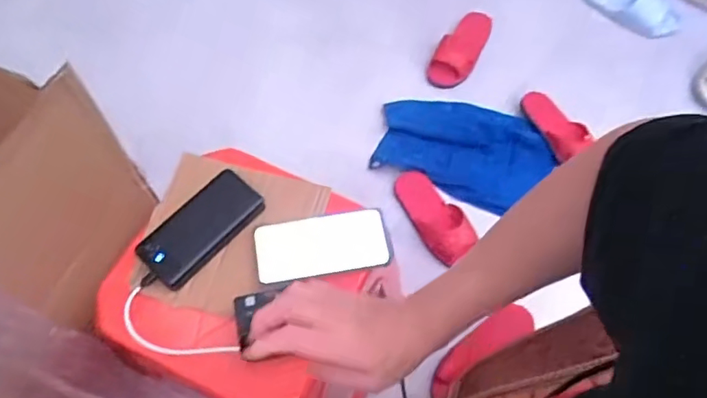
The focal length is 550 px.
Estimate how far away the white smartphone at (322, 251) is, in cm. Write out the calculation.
Edge pixels: (255, 257), (387, 234)
Actual size across the line of sight: about 16.4 cm
Size in pixels = sqrt((387 - 255)^2 + (257 - 234)^2) = 134 px
Depth = focal length * actual size / size in pixels = 550 * 16.4 / 134 = 67.3 cm
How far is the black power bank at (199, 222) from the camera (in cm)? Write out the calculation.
Edge pixels: (149, 276), (248, 184)
Actual size across the line of sight: about 16.8 cm
Size in pixels = sqrt((248 - 149)^2 + (276 - 184)^2) = 135 px
Depth = focal length * actual size / size in pixels = 550 * 16.8 / 135 = 68.4 cm
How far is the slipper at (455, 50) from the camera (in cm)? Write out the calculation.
Edge pixels: (478, 11), (439, 88)
Actual size across the line of sight: about 21.5 cm
Size in pixels = sqrt((478 - 439)^2 + (88 - 11)^2) = 86 px
Depth = focal length * actual size / size in pixels = 550 * 21.5 / 86 = 137.5 cm
